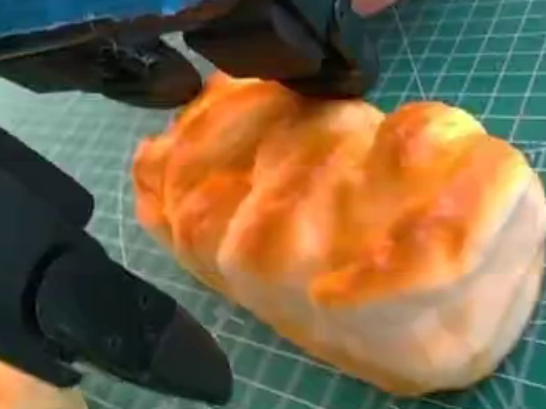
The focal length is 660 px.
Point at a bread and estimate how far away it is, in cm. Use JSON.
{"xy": [363, 233], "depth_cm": 12.6}
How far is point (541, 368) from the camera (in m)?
0.132
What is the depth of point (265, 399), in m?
0.155
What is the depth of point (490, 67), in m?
0.209
